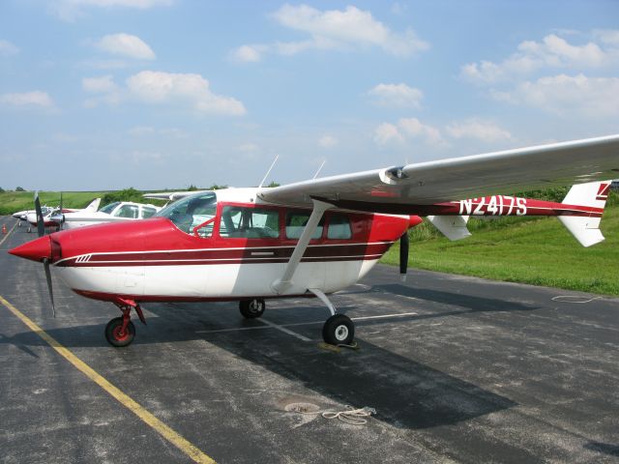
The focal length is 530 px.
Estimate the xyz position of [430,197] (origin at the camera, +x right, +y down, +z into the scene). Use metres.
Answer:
(1.83, -0.52, 8.00)

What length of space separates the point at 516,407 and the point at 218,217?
4663 mm

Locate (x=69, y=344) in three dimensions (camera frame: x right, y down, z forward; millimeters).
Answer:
(-3499, 1640, 7738)

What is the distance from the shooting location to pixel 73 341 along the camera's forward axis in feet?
25.9

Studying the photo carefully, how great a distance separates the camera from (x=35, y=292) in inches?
493

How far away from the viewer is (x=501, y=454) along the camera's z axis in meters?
4.39

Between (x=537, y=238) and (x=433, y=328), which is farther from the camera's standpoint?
(x=537, y=238)

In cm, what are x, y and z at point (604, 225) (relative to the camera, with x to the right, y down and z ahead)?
(1401, -30, 2520)

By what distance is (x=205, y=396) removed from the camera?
5.67m

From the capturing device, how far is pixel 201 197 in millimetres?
7953

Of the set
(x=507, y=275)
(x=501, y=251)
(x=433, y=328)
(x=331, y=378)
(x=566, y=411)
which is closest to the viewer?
(x=566, y=411)

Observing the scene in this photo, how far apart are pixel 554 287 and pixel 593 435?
33.7 feet

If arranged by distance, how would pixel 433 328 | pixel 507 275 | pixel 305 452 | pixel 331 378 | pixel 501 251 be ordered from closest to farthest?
pixel 305 452
pixel 331 378
pixel 433 328
pixel 507 275
pixel 501 251

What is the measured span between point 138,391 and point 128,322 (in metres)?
2.09

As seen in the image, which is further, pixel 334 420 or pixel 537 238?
pixel 537 238

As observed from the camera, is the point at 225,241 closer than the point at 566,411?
No

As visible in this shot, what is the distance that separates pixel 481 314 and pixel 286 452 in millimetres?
7224

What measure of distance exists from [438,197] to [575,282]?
8.56 m

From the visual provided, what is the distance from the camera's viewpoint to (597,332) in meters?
9.09

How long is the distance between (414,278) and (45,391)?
11868 millimetres

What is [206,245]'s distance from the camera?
7672 millimetres

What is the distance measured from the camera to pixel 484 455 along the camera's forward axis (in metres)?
4.37

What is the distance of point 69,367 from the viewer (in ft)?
21.7
